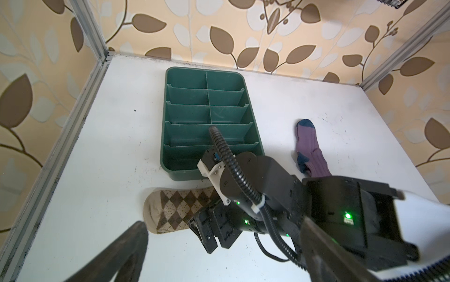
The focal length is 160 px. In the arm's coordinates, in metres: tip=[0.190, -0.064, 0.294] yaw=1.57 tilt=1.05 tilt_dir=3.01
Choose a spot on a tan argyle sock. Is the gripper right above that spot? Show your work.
Tan argyle sock: at (171, 208)
Where the gripper would land: (192, 244)
Gap right in the picture ≈ -0.055 m
Gap up in the picture ≈ 0.064 m
Picture right, in the arm's axes = (cos(yaw), sin(yaw)) = (cos(1.57), sin(1.57)) = (0.001, 1.000)
Picture up, in the arm's axes = (-sin(yaw), cos(yaw)) = (-1.000, 0.001)
Move = gap right × picture right + gap up × picture up = -0.055 × (0.001, 1.000) + 0.064 × (-1.000, 0.001) = (-0.064, -0.055) m
Target = tip + move = (0.190, -0.064) + (-0.064, -0.055) = (0.126, -0.119) m
Length of the move = √((-0.064)² + (-0.055)²) = 0.084 m
Lined up (within 0.02 m)? 0.084 ≥ 0.02, so no
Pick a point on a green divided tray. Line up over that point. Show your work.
Green divided tray: at (207, 98)
Where the gripper would land: (192, 244)
Gap right in the picture ≈ 0.003 m
Gap up in the picture ≈ 0.348 m
Picture right, in the arm's axes = (cos(yaw), sin(yaw)) = (cos(1.57), sin(1.57)) = (0.001, 1.000)
Picture up, in the arm's axes = (-sin(yaw), cos(yaw)) = (-1.000, 0.001)
Move = gap right × picture right + gap up × picture up = 0.003 × (0.001, 1.000) + 0.348 × (-1.000, 0.001) = (-0.348, 0.003) m
Target = tip + move = (0.190, -0.064) + (-0.348, 0.003) = (-0.158, -0.061) m
Length of the move = √((-0.348)² + 0.003²) = 0.348 m
Already lined up (within 0.02 m)? 0.348 ≥ 0.02, so no
